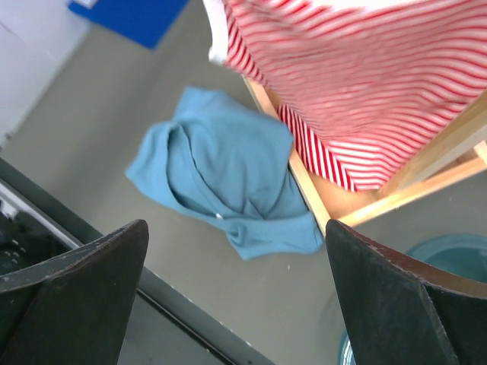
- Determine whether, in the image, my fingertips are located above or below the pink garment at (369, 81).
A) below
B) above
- A
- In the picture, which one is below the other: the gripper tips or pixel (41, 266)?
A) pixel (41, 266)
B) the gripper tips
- A
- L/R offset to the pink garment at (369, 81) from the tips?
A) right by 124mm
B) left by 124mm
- A
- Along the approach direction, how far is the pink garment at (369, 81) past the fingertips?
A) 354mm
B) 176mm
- B
